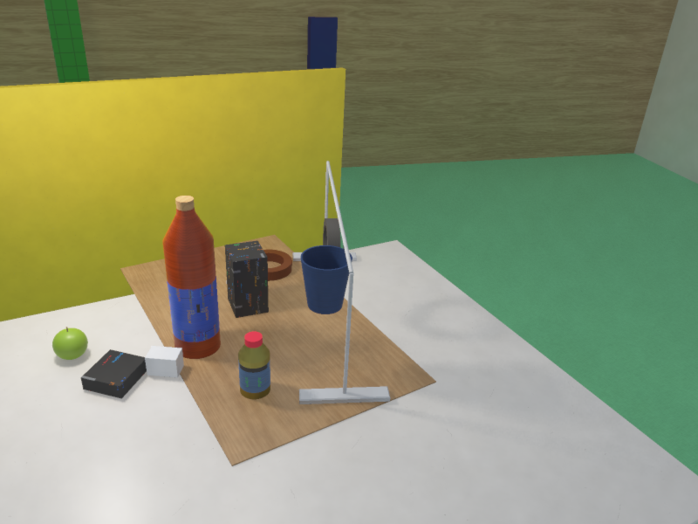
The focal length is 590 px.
**Question:** Work out how far the box @ column 114, row 374 is from the surface at column 127, row 388.
(a) 3.4 cm
(b) 31.4 cm
(c) 14.9 cm
(d) 7.1 cm
**Answer:** (a) 3.4 cm

**Question:** Depth of the box @ column 114, row 374 from the viewer?
(a) 372.3 cm
(b) 104.3 cm
(c) 197.1 cm
**Answer:** (b) 104.3 cm

**Question:** Taking the bottle @ column 192, row 282 as the closer one, how much farther is the surface at column 146, row 109?
(a) 45.5 cm
(b) 23.2 cm
**Answer:** (a) 45.5 cm

**Question:** quick q: the cup @ column 325, row 281 under 66 cm from the cam?
(a) No
(b) Yes
**Answer:** (a) No

**Question:** Find the depth of the surface at column 127, row 388.
(a) 104.2 cm
(b) 36.1 cm
(c) 61.3 cm
**Answer:** (a) 104.2 cm

